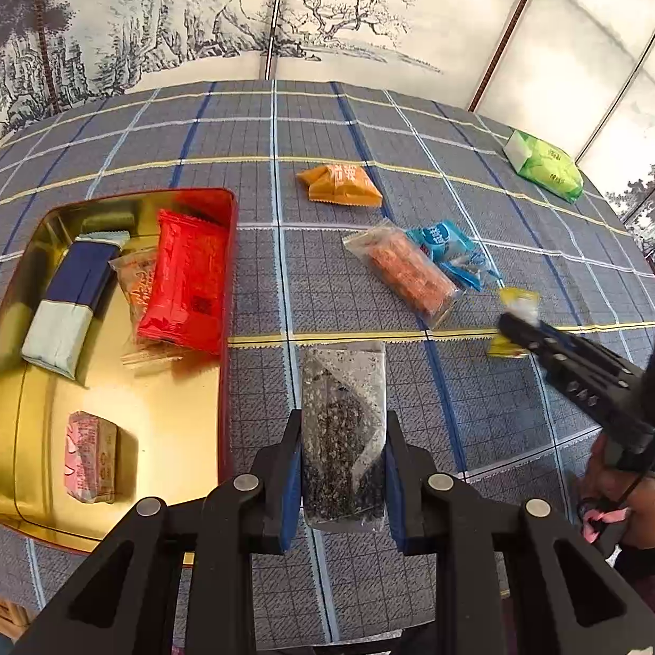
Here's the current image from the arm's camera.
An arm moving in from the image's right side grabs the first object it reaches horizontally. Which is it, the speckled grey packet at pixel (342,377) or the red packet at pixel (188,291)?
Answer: the speckled grey packet
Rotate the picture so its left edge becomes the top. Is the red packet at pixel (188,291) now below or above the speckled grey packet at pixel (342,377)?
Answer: above
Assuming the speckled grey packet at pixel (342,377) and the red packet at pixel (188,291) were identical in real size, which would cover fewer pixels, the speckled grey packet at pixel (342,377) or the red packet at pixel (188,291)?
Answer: the red packet
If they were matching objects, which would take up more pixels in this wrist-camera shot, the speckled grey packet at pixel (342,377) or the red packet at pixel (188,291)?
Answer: the speckled grey packet
